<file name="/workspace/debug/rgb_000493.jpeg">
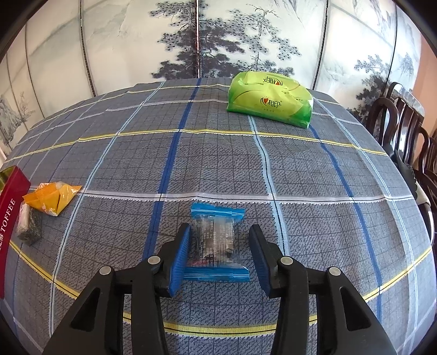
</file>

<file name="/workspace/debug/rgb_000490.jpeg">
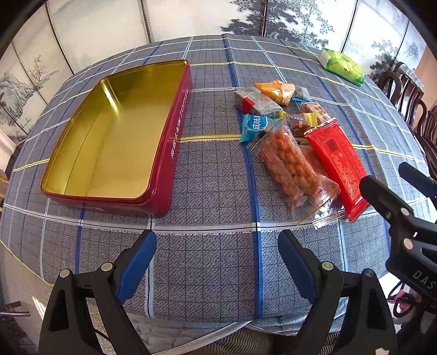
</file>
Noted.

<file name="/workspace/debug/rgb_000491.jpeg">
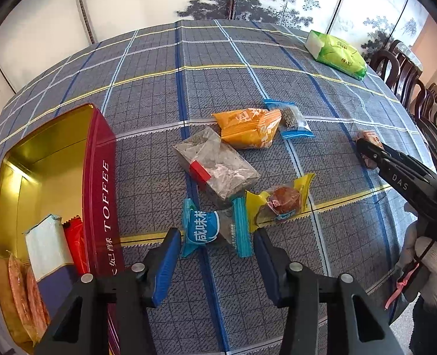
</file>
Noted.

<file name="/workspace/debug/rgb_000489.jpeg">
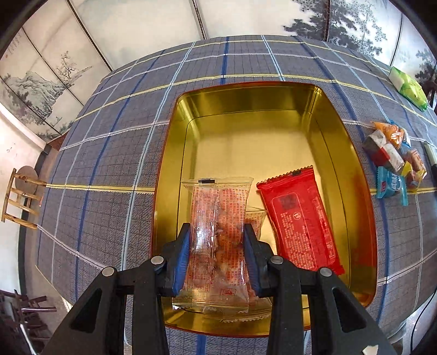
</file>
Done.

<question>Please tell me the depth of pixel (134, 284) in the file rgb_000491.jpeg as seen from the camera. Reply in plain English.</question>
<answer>Close to 2.4 inches.</answer>
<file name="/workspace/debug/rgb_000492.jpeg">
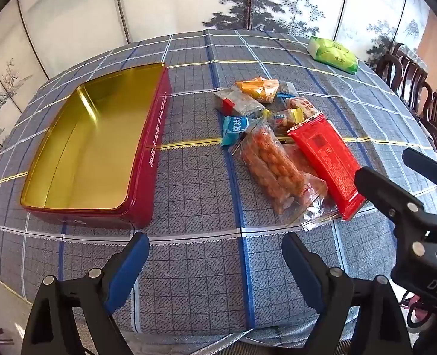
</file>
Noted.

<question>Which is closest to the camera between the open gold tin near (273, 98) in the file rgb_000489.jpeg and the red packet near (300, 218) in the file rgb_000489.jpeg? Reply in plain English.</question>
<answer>The red packet is closer to the camera.</answer>
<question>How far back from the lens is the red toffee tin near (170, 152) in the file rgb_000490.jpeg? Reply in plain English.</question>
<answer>I'd estimate 6.1 inches.</answer>
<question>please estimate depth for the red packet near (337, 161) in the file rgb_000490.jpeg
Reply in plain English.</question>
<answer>That's 5.8 inches.</answer>
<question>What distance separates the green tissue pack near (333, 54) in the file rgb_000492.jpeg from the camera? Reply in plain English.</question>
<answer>Estimated at 12.7 inches.</answer>
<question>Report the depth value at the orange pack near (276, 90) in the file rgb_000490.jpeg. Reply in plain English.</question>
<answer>7.8 inches, roughly.</answer>
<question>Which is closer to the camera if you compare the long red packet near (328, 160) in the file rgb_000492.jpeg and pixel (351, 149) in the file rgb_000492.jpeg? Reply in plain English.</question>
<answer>Closer: the long red packet near (328, 160) in the file rgb_000492.jpeg</answer>
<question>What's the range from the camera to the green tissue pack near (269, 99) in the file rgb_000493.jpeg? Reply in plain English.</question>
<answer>Looks like 8.5 inches.</answer>
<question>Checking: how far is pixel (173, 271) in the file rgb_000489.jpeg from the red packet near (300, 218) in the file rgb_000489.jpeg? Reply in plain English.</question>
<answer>About 4.4 inches apart.</answer>
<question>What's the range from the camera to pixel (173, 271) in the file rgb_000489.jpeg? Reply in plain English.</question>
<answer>2.8 inches from the camera.</answer>
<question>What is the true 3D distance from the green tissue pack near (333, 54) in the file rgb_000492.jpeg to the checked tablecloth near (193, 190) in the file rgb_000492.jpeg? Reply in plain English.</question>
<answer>Roughly 18.9 inches in a straight line.</answer>
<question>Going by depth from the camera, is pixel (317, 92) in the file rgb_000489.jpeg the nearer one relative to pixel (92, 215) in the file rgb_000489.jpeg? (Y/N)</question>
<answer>Y</answer>
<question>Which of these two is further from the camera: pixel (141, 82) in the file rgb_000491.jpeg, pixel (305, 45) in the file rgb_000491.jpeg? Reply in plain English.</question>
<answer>Pixel (305, 45) in the file rgb_000491.jpeg is the more distant one.</answer>
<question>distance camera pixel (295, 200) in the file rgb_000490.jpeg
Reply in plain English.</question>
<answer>That's 5.9 inches.</answer>
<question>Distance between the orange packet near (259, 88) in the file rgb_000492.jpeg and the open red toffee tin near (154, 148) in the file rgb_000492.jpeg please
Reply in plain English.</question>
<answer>It comes to 6.1 inches.</answer>
